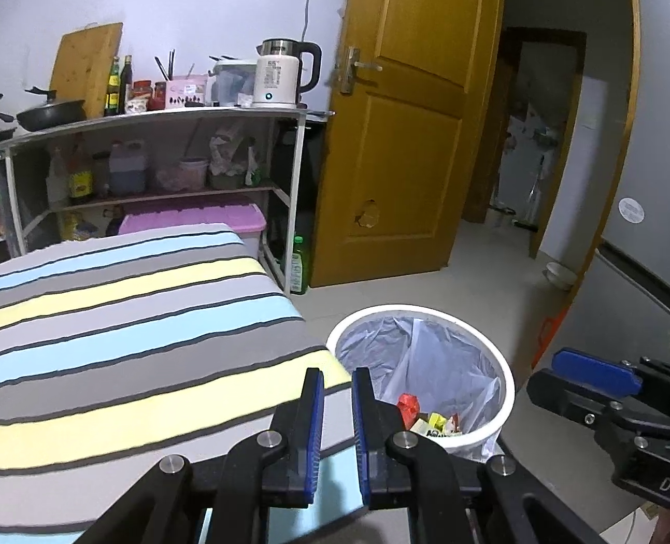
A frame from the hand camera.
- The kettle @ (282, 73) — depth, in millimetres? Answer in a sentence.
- The kettle @ (282, 73) is at a depth of 818 mm.
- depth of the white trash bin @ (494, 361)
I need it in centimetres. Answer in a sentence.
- The white trash bin @ (494, 361) lies at roughly 37.9 cm from the camera.
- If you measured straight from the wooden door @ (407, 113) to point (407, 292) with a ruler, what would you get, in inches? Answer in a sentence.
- The wooden door @ (407, 113) and point (407, 292) sit about 31.5 in from each other.
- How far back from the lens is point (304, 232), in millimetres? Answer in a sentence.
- Point (304, 232) is at a depth of 1294 mm.
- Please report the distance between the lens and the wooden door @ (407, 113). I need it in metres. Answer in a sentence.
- The range from the camera to the wooden door @ (407, 113) is 1.148 m.
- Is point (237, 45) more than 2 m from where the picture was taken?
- no
